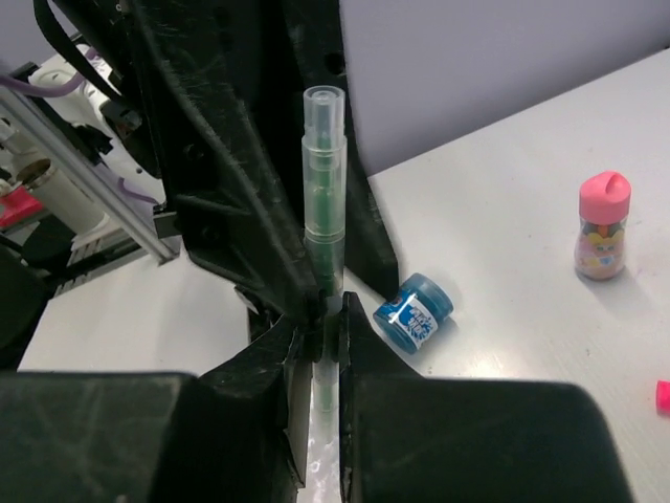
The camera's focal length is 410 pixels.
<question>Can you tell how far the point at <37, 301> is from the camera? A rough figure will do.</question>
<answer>~160 centimetres</answer>
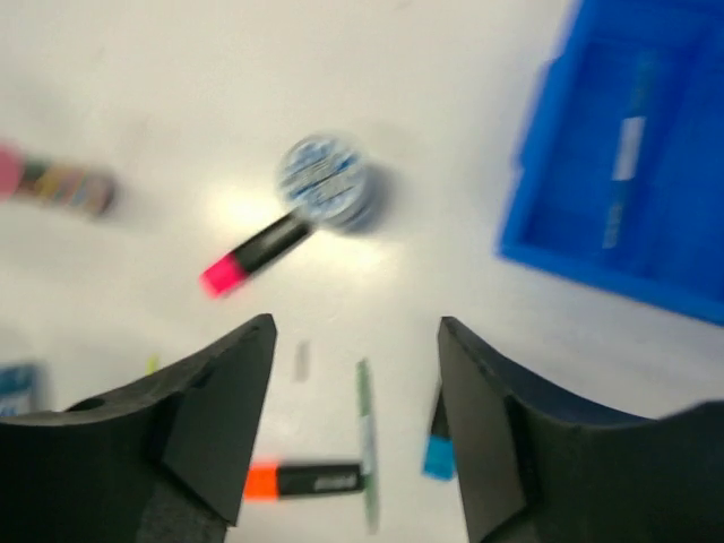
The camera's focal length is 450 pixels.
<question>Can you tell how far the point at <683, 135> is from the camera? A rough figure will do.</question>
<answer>~34 centimetres</answer>
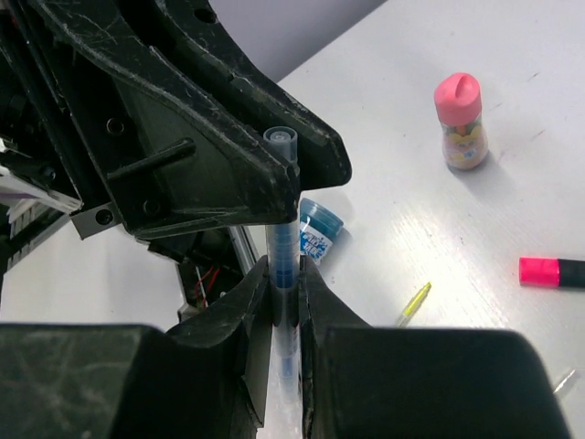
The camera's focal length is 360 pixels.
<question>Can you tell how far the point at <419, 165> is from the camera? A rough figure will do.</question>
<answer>~46 centimetres</answer>
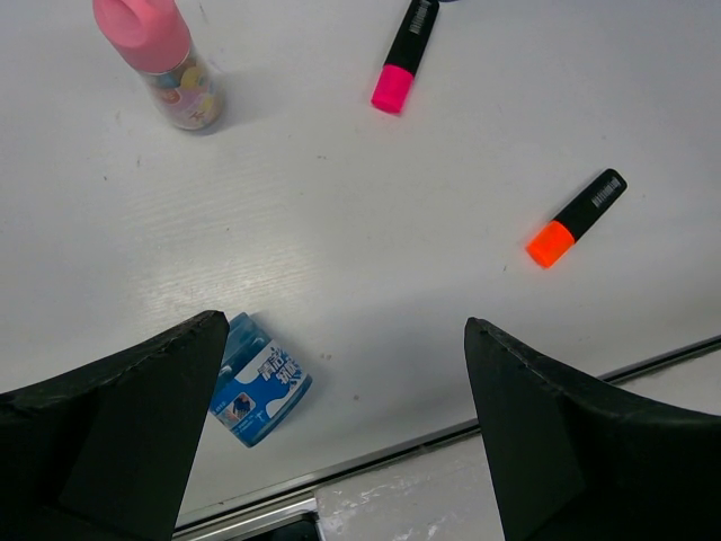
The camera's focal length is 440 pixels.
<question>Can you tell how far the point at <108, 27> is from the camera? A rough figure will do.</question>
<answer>~23 centimetres</answer>
